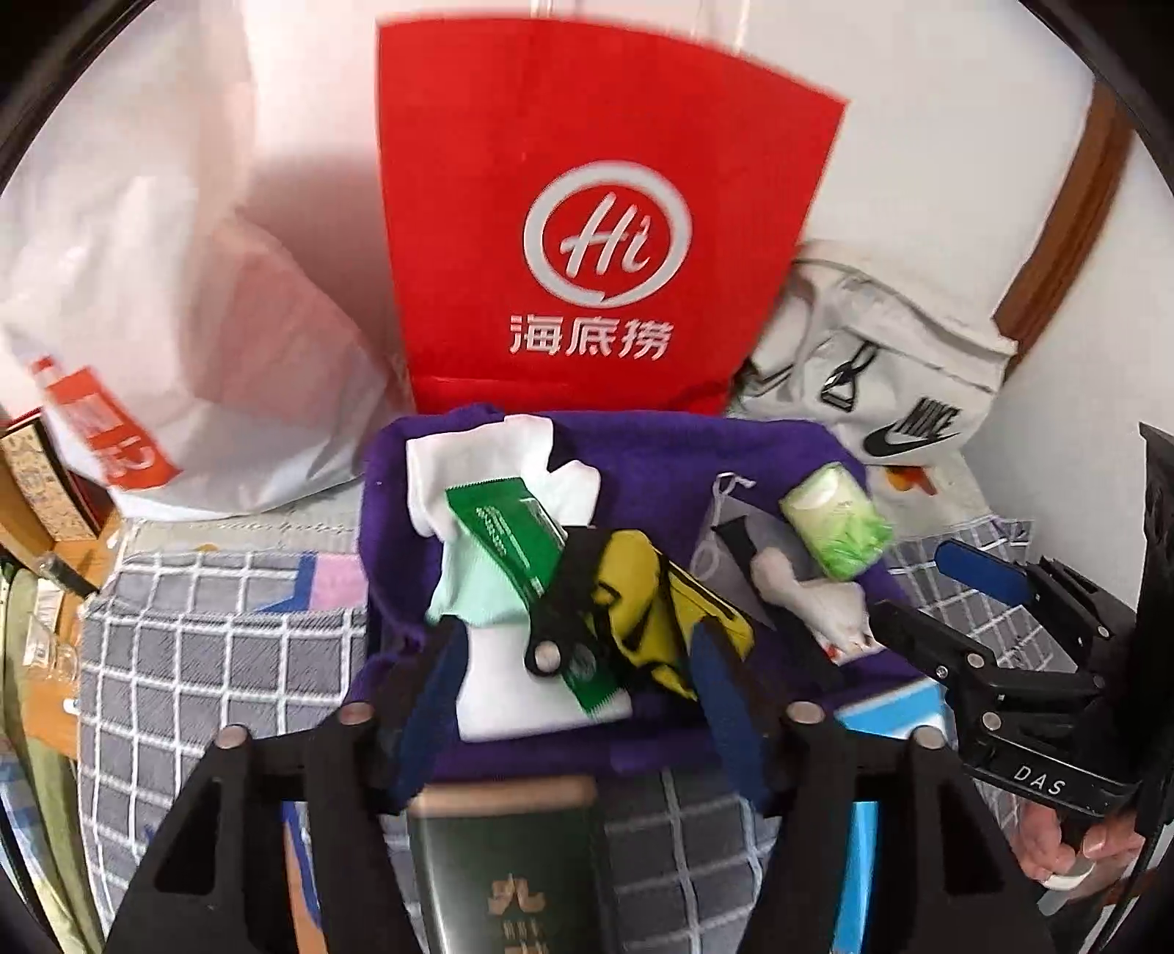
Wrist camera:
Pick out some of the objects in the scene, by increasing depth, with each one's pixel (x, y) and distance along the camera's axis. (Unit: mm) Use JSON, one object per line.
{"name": "white cloth", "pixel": [498, 698], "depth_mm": 181}
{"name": "red paper bag", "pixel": [580, 214], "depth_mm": 186}
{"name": "yellow black pouch", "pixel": [635, 604], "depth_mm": 196}
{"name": "green packet", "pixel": [504, 517], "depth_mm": 220}
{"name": "green packet", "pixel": [833, 516], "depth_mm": 276}
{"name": "white nike bag", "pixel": [856, 345], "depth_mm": 281}
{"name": "purple fabric basket", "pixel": [658, 470], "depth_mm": 313}

